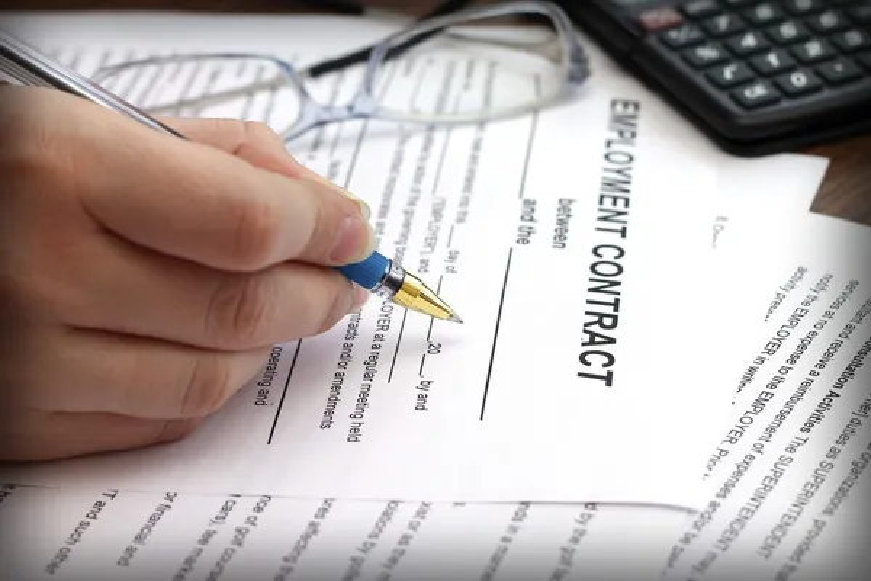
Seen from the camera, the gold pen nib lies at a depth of 0.39 meters.
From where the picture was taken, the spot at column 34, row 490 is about 0.36 meters away.
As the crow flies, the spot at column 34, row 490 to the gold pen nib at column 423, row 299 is 0.10 meters.
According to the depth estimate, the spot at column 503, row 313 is 0.40 meters from the camera.
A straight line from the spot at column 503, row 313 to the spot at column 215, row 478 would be 0.08 meters long.
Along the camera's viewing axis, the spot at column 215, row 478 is 0.37 meters out.
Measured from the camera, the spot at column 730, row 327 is 0.40 meters away.
